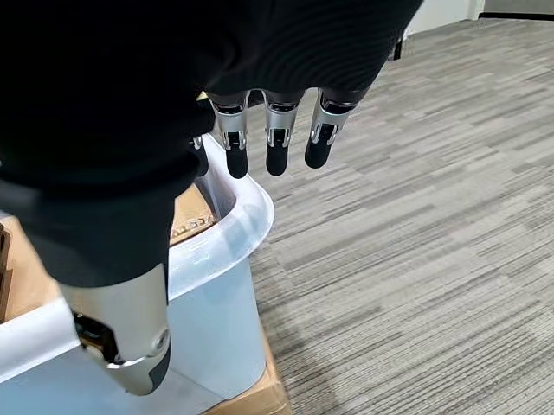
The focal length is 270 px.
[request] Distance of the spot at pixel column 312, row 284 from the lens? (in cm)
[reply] about 66.4 centimetres
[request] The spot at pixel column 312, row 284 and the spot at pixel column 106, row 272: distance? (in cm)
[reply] about 63.7 centimetres
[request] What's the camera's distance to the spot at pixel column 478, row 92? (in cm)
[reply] about 116.8 centimetres
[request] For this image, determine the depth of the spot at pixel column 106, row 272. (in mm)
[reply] about 62 millimetres
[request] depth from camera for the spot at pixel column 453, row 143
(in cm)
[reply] about 95.2 centimetres
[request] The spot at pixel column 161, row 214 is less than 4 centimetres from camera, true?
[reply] no
